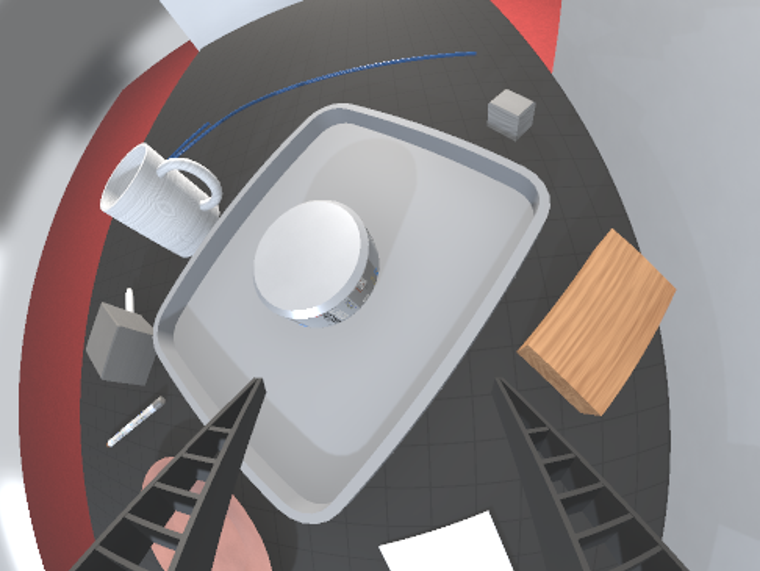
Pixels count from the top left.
[request] Quick one: lateral offset from the jaws to the tray @ (393, 341)? I need it in m.
[reply] Right: 0.009 m
[request] Quick one: lateral offset from the jaws to the block @ (510, 114)? I need it in m.
[reply] Right: 0.103 m
[request] Quick one: lateral offset from the jaws to the mug @ (163, 199)? I need it in m.
[reply] Left: 0.181 m
[request] Quick one: lateral offset from the jaws to the block @ (599, 326)? I need it in m.
[reply] Right: 0.122 m
[request] Quick one: lateral offset from the jaws to the tile @ (454, 563)? I need it in m.
[reply] Right: 0.048 m
